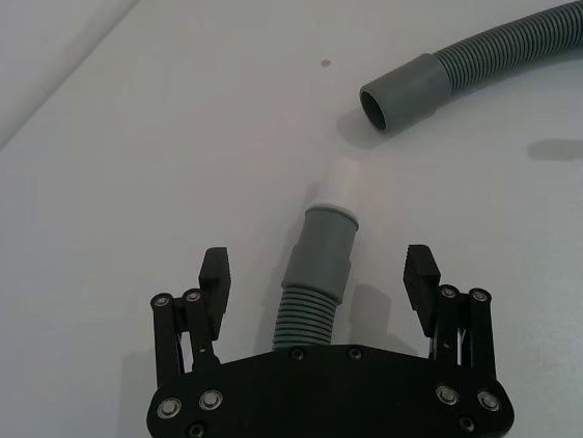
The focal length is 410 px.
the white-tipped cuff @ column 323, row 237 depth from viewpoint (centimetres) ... 15.9
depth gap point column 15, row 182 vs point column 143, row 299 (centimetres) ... 3.0
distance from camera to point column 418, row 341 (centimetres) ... 15.3
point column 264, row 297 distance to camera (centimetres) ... 16.4
